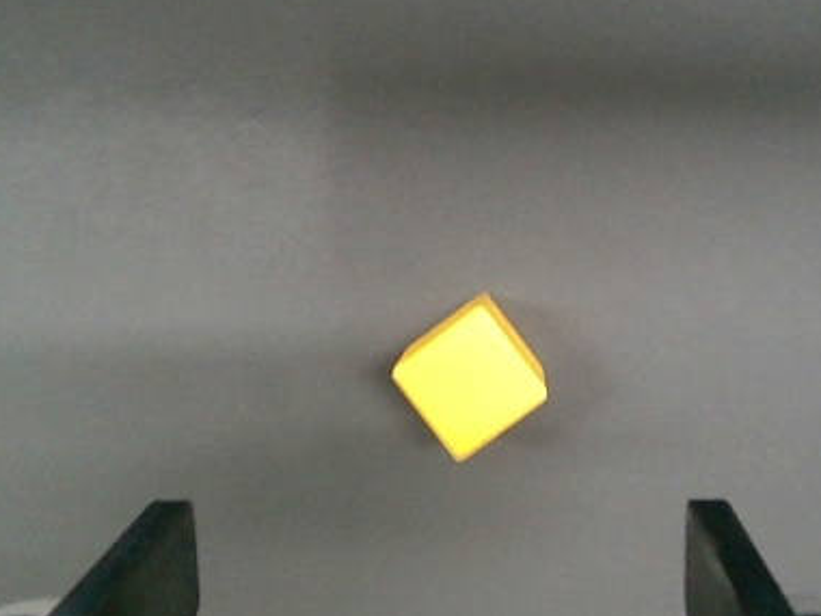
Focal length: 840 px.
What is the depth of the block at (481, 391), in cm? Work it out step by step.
Physical span ≈ 5.6 cm
Endpoints: (433, 326), (509, 428)
Span in pixels = sqrt((509 - 433)^2 + (428 - 326)^2) = 127 px
Depth = focal length * physical span / span in pixels = 840 * 5.6 / 127 = 37.0 cm
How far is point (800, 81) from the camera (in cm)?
40.5
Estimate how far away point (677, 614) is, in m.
0.419
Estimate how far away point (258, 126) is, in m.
0.413
